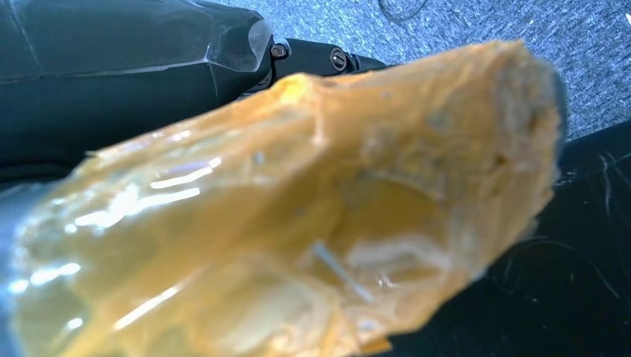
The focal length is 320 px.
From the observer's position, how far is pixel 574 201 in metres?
0.06

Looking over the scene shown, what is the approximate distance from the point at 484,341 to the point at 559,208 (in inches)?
1.14

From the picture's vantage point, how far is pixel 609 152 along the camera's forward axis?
66 mm

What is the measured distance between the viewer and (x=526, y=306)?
5.3cm

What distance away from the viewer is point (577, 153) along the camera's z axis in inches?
2.58

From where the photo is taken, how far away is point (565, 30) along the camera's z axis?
0.51 meters

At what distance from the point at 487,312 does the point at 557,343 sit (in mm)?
12

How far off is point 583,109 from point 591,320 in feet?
2.02

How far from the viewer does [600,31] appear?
1.582 ft

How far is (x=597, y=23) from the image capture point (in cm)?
48.2

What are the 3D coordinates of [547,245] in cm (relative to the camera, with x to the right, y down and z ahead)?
(4.1, 1.1, 5.7)

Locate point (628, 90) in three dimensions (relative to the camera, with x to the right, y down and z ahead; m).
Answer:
(0.462, -0.134, 0.472)

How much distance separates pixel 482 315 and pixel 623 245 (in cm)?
3.0

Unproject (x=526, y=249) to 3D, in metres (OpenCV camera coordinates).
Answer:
(0.037, 0.012, 0.057)

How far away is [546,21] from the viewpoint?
530 millimetres

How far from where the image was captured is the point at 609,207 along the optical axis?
60mm
